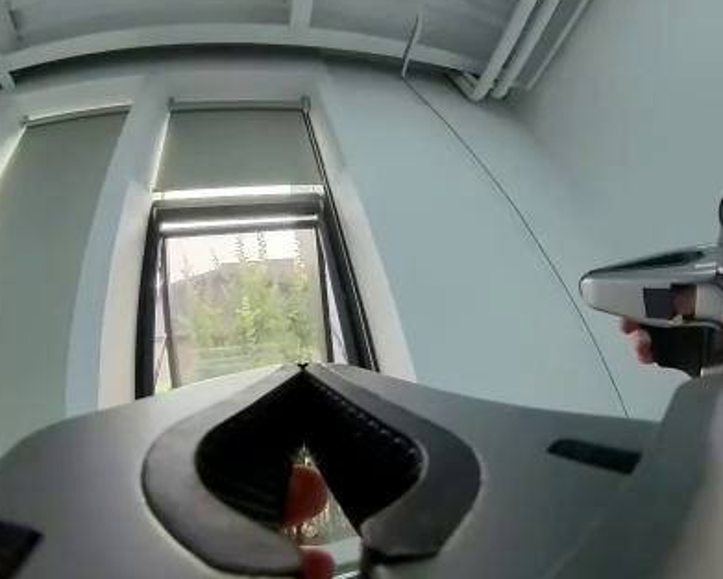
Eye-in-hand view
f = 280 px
Give me the depth of point <204, 250>. 1055 mm
How far away from the viewer does point <492, 80> sit? 1388 mm
What's the distance from my viewpoint to point <283, 154>? 1128 mm
From the camera, how far is point <546, 287>? 1026 mm
From point <283, 154>, how far is point <546, 287>? 1234 mm
How far from the camera would you say point <522, 187> is? 1259 mm
If I'm looking through this camera, how far away is point <546, 71>? 1418 mm
